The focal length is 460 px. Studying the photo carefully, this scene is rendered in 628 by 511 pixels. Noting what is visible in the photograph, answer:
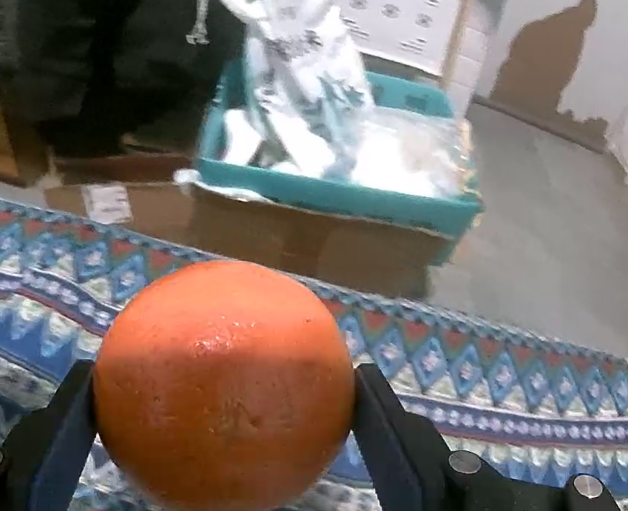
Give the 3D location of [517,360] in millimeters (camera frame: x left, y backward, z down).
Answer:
(-182, -367, 90)

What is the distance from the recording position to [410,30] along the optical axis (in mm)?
664

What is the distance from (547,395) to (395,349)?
0.513 feet

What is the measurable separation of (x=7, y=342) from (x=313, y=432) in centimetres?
27.9

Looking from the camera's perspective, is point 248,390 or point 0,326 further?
point 0,326

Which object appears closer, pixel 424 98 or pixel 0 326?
pixel 0 326

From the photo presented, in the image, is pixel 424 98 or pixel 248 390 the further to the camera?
pixel 424 98

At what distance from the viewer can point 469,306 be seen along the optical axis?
3.046 ft

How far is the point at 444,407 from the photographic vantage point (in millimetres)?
345

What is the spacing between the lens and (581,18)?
1246 millimetres

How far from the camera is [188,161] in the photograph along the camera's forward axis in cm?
78.0

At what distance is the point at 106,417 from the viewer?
0.094 m

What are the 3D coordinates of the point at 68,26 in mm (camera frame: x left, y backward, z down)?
(305, -475, -303)

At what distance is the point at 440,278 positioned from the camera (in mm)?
964

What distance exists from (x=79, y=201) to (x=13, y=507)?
0.737 m

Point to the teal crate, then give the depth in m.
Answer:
[319, 198], 0.527 m

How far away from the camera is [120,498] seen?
0.250m

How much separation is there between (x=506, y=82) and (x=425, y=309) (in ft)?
4.748
